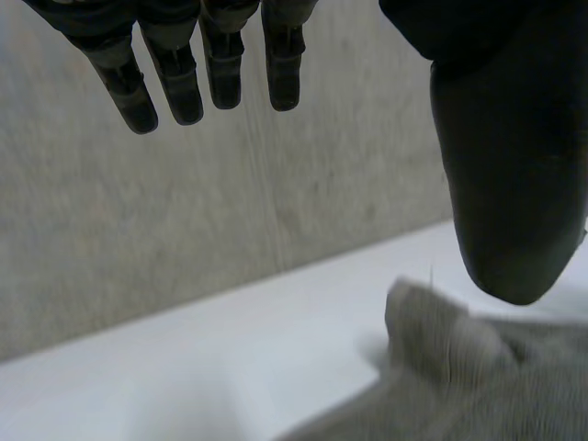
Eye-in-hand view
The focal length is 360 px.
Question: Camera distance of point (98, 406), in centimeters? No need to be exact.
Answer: 41 centimeters

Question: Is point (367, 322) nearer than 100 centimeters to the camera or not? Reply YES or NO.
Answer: YES

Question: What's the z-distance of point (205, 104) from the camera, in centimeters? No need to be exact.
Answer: 60 centimeters

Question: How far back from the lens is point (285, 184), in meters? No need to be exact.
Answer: 0.67 meters

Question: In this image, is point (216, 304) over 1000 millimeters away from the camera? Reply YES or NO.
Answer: NO

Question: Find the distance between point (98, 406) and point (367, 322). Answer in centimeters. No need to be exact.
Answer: 34 centimeters

